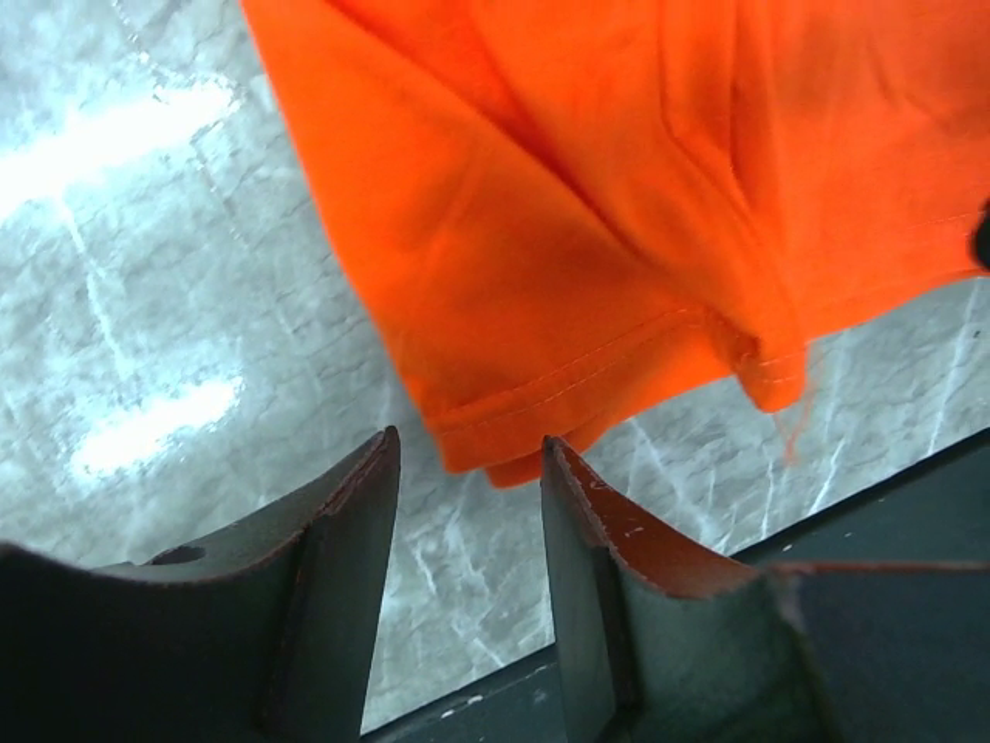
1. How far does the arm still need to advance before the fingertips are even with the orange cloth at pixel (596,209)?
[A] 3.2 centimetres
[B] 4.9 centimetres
B
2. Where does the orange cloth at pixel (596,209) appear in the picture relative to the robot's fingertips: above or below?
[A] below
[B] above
B
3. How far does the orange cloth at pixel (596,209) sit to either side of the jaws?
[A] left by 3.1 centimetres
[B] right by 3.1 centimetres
B
